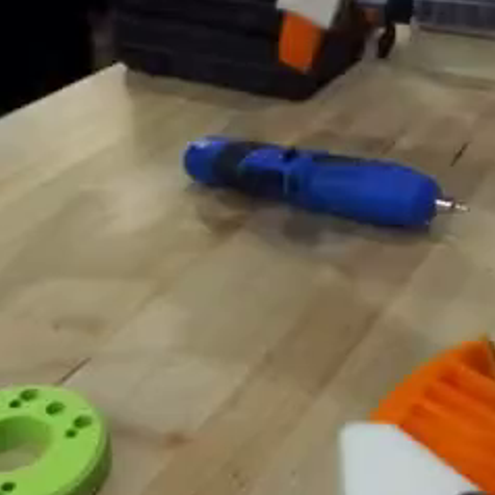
the screwdriver @ (365, 190) width, estimated	4 centimeters
longest side of the screwdriver @ (365, 190)	23 centimeters
